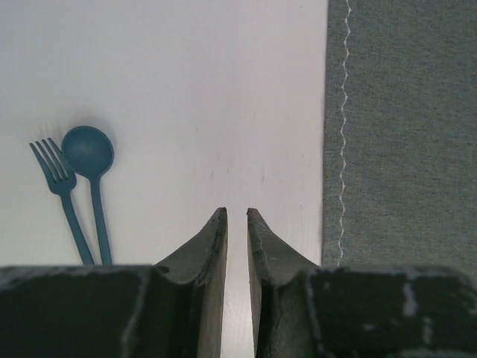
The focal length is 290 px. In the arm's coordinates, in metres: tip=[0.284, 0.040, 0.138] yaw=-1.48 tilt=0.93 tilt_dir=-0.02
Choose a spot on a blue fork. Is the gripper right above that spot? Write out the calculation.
Blue fork: pixel (60, 175)
Going straight down, the gripper lands at: (219, 205)
Offset right in the picture: about -0.138 m
Offset up in the picture: about 0.028 m
Picture right, in the arm's axes = (cos(yaw), sin(yaw)) = (cos(-1.48), sin(-1.48)) = (0.091, -0.996)
Picture up, in the arm's axes = (-sin(yaw), cos(yaw)) = (0.996, 0.091)
Move = offset right * picture right + offset up * picture up = -0.138 * (0.091, -0.996) + 0.028 * (0.996, 0.091) = (0.015, 0.140) m
Target = tip + move = (0.284, 0.040) + (0.015, 0.140) = (0.299, 0.180) m
Distance to move = sqrt(0.015^2 + 0.140^2) = 0.141 m
Lined up (within 0.02 m)? 0.141 >= 0.02, so no
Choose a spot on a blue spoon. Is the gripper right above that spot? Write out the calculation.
Blue spoon: pixel (86, 148)
Going straight down, the gripper lands at: (219, 205)
Offset right in the picture: about -0.113 m
Offset up in the picture: about 0.049 m
Picture right, in the arm's axes = (cos(yaw), sin(yaw)) = (cos(-1.48), sin(-1.48)) = (0.091, -0.996)
Picture up, in the arm's axes = (-sin(yaw), cos(yaw)) = (0.996, 0.091)
Move = offset right * picture right + offset up * picture up = -0.113 * (0.091, -0.996) + 0.049 * (0.996, 0.091) = (0.039, 0.117) m
Target = tip + move = (0.284, 0.040) + (0.039, 0.117) = (0.323, 0.157) m
Distance to move = sqrt(0.039^2 + 0.117^2) = 0.123 m
Lined up (within 0.02 m)? 0.123 >= 0.02, so no
